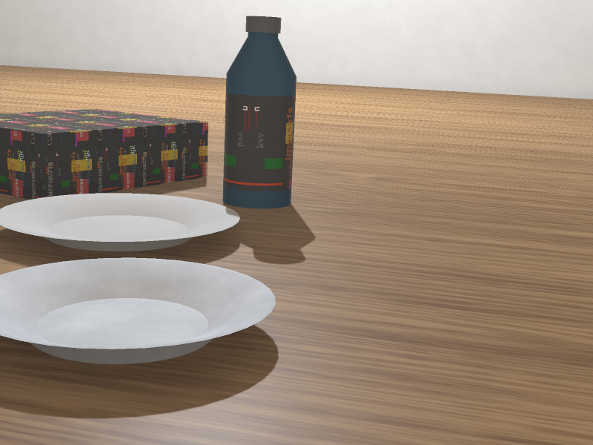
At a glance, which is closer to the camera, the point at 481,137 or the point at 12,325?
the point at 12,325

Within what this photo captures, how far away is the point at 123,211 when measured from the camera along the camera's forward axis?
66.0cm

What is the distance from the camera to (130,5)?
3.359 metres

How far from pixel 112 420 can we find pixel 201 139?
1.893 feet

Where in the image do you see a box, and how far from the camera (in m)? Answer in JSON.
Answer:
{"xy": [97, 152], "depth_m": 0.753}

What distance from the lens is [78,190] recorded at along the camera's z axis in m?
0.742

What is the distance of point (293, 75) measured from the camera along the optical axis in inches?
28.57

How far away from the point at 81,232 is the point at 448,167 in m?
0.565

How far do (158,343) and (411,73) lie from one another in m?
2.847

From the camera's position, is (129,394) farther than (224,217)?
No

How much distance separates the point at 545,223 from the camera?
0.723 m

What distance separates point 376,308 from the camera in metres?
0.465

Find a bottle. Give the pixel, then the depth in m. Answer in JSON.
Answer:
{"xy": [259, 120], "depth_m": 0.714}

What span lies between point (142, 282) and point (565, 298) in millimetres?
246

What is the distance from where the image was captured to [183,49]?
333.5 cm

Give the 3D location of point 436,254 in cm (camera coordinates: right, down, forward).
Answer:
(9.8, 2.3, 59.4)

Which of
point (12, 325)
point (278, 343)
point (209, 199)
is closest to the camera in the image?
point (12, 325)

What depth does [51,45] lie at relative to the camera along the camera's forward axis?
11.414ft

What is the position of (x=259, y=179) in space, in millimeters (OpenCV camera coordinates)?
(-31, -37, 724)
